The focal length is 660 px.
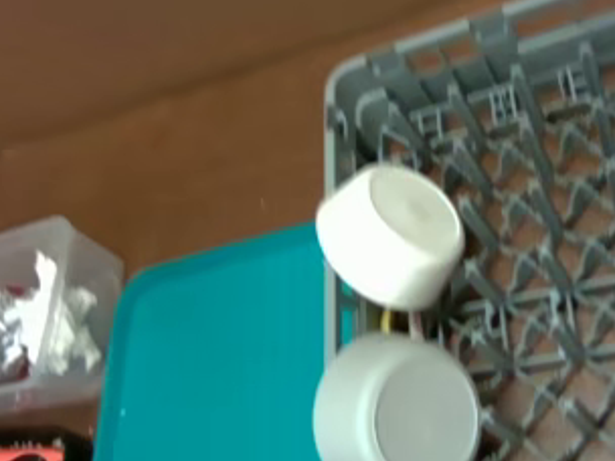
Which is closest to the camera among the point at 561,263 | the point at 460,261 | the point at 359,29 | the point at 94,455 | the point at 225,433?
the point at 561,263

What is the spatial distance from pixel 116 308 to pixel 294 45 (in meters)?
0.365

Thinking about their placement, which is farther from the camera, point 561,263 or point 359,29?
point 359,29

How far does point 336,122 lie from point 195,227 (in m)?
0.249

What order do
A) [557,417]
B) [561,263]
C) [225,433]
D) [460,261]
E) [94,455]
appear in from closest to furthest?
[557,417]
[561,263]
[460,261]
[225,433]
[94,455]

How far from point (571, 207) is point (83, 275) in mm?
499

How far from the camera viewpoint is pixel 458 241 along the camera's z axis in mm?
491

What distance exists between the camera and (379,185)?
19.23 inches

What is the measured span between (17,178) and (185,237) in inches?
14.64

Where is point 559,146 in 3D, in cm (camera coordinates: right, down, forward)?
(21.3, -7.1, 53.9)

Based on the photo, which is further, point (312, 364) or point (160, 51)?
point (160, 51)

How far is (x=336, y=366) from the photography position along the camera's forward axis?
1.439 ft

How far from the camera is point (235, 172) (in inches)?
29.78

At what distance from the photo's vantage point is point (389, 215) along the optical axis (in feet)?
1.557

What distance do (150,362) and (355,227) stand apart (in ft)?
1.069

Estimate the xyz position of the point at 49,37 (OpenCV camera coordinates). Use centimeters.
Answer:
(-30.6, -23.1, 82.3)

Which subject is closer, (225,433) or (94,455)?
(225,433)

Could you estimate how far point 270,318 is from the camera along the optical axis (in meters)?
0.635

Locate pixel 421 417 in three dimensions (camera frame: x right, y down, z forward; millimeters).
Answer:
(73, 119, 411)

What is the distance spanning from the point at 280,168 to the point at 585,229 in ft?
1.107

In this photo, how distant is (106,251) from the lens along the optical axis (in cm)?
75.9

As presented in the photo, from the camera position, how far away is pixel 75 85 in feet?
2.955

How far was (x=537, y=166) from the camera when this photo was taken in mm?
525
